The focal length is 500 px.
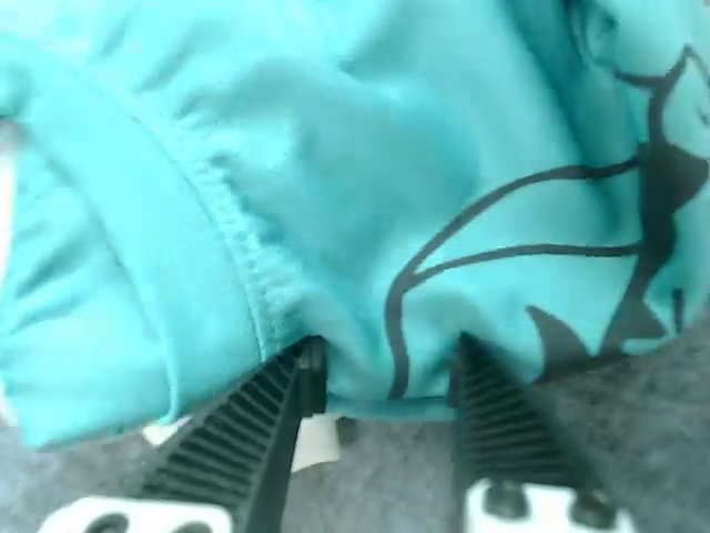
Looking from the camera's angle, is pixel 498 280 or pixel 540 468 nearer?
pixel 540 468

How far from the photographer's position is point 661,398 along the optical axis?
0.475 feet

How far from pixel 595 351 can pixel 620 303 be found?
1.3 cm

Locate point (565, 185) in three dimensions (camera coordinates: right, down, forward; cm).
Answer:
(5.1, -2.0, 12.2)

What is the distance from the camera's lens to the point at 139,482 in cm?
8.1

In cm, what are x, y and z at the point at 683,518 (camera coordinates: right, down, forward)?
(9.5, 7.2, 14.4)

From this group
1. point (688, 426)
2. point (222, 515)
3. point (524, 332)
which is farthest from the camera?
point (688, 426)

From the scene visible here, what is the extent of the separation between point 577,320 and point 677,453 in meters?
0.061

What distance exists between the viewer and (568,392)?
0.486 feet

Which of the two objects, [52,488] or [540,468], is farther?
[52,488]

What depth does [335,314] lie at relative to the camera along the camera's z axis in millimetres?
123

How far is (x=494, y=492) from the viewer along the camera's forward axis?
2.97 inches

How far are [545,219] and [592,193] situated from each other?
13 millimetres

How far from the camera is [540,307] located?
12.2 centimetres

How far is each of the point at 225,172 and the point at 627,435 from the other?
0.134m

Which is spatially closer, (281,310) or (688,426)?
(281,310)

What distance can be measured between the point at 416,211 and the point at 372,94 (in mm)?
30

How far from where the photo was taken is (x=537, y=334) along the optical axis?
4.77 inches

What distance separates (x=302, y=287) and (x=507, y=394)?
0.172 feet

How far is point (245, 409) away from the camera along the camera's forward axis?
99 millimetres

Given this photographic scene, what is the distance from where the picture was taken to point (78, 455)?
171 mm

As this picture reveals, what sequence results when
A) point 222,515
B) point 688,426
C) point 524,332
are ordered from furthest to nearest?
point 688,426 → point 524,332 → point 222,515

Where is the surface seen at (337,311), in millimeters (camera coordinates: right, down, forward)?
(-4, 11, 123)
